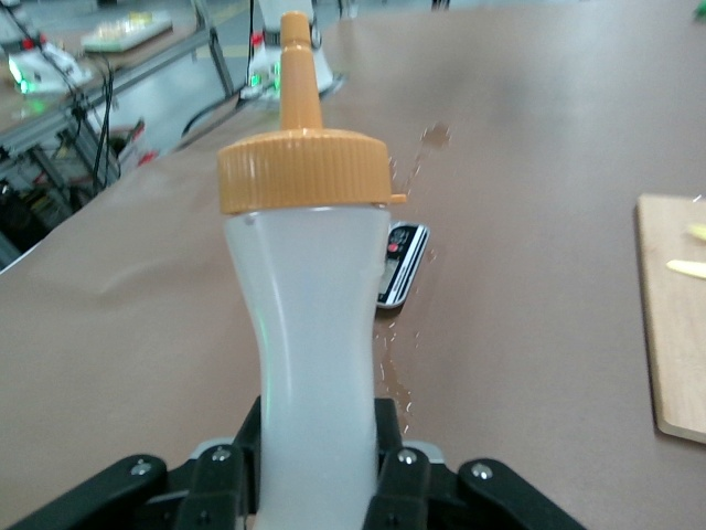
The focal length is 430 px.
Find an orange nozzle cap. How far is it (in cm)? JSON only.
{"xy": [305, 165], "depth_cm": 9.3}
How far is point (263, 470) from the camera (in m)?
0.11
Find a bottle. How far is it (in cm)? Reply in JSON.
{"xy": [305, 187], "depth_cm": 9.3}
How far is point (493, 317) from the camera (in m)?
0.47
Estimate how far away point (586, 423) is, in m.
0.37
